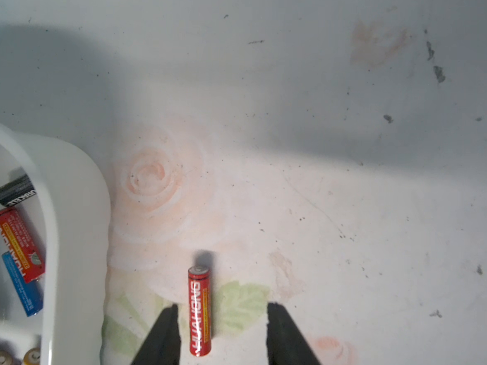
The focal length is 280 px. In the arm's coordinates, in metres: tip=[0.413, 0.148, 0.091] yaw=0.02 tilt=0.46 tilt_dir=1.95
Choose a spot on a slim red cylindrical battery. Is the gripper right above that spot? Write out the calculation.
Slim red cylindrical battery: at (200, 272)
Spot straight below the gripper: (236, 238)
Gap right in the picture ≈ -0.021 m
Gap up in the picture ≈ -0.019 m
Picture right, in the arm's axes = (cos(yaw), sin(yaw)) = (cos(0.02), sin(0.02)) = (1.000, 0.020)
Picture up, in the arm's axes = (-sin(yaw), cos(yaw)) = (-0.020, 1.000)
Move = gap right × picture right + gap up × picture up = -0.021 × (1.000, 0.020) + (-0.019) × (-0.020, 1.000) = (-0.021, -0.019) m
Target = tip + move = (0.413, 0.148) + (-0.021, -0.019) = (0.392, 0.129) m
Length of the move = √((-0.021)² + (-0.019)²) = 0.028 m
Lined up (within 0.02 m)? 0.028 ≥ 0.02, so no
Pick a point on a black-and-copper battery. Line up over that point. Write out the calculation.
Black-and-copper battery: at (1, 360)
Spot straight below the gripper: (236, 238)
Gap right in the picture ≈ -0.167 m
Gap up in the picture ≈ -0.091 m
Picture right, in the arm's axes = (cos(yaw), sin(yaw)) = (cos(0.02), sin(0.02)) = (1.000, 0.020)
Picture up, in the arm's axes = (-sin(yaw), cos(yaw)) = (-0.020, 1.000)
Move = gap right × picture right + gap up × picture up = -0.167 × (1.000, 0.020) + (-0.091) × (-0.020, 1.000) = (-0.165, -0.094) m
Target = tip + move = (0.413, 0.148) + (-0.165, -0.094) = (0.248, 0.054) m
Length of the move = √((-0.165)² + (-0.094)²) = 0.190 m
Already lined up (within 0.02 m)? 0.190 ≥ 0.02, so no
